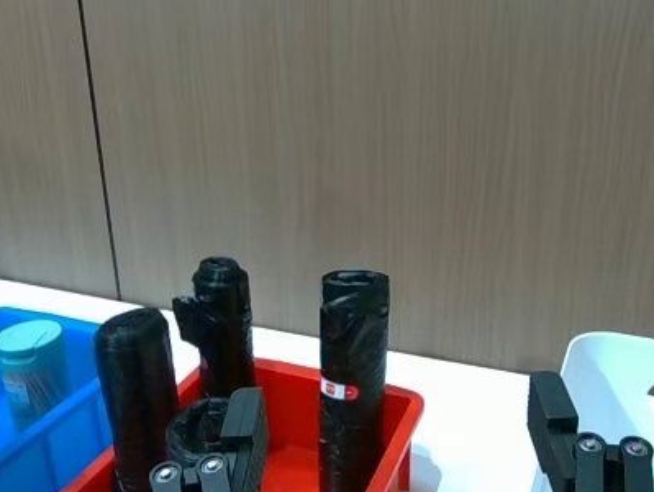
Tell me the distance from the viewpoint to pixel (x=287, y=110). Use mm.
about 608 millimetres
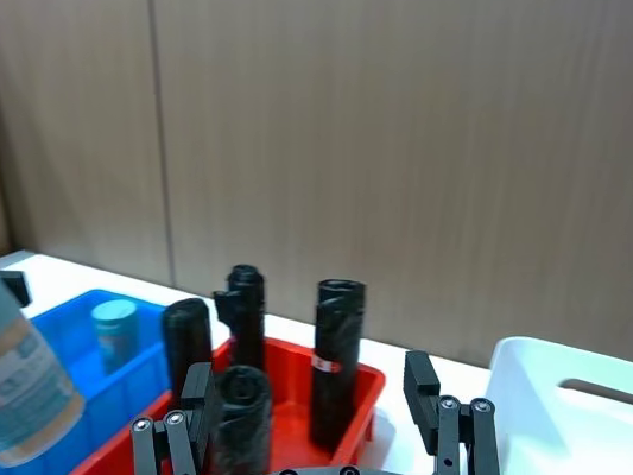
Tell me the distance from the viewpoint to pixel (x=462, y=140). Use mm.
about 527 millimetres
